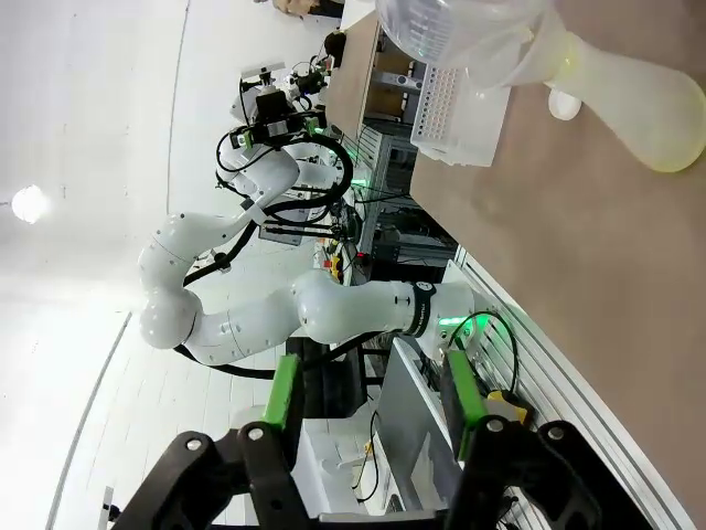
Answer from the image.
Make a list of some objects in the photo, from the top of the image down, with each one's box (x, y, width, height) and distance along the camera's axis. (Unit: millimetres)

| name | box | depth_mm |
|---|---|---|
| white plastic basket | [410, 65, 100, 102] | 735 |
| white oval object | [548, 88, 34, 32] | 432 |
| black office chair | [286, 338, 103, 80] | 2690 |
| gray monitor | [376, 339, 85, 171] | 995 |

